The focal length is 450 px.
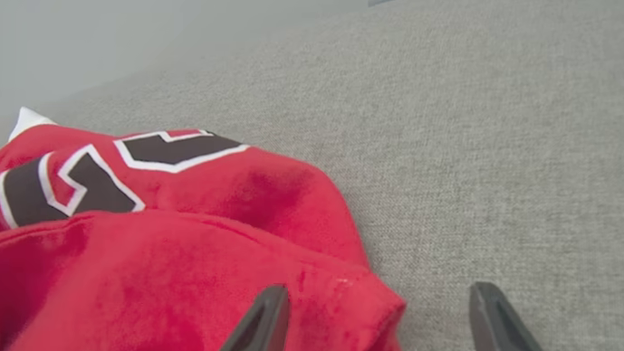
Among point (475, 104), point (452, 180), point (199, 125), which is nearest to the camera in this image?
point (452, 180)

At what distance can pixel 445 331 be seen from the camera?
0.103m

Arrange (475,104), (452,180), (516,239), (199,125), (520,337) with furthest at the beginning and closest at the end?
(199,125) > (475,104) > (452,180) > (516,239) > (520,337)

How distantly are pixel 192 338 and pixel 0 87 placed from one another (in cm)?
99.6

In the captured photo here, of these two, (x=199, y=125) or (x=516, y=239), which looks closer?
(x=516, y=239)

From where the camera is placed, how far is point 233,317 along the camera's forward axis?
4.68 inches

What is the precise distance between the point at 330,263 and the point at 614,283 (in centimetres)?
6.8

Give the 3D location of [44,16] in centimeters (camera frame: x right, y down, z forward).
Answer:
(-38.5, -22.5, 74.8)

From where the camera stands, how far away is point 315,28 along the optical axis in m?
0.281

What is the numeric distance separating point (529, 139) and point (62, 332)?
0.150 meters

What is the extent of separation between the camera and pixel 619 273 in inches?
3.68

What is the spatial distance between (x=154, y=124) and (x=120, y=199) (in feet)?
0.429

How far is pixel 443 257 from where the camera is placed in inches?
4.68

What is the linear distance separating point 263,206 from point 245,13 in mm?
525

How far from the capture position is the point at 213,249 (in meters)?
0.123

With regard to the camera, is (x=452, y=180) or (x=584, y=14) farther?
(x=584, y=14)

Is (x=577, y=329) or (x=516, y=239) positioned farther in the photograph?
(x=516, y=239)

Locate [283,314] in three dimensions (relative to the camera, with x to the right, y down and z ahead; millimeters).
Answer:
(-6, 29, 92)

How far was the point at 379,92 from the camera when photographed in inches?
7.50

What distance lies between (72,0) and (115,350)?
2.289ft

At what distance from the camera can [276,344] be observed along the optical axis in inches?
3.41

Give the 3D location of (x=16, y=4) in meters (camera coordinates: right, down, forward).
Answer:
(-0.422, -0.240, 0.745)

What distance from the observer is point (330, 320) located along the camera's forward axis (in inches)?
3.92
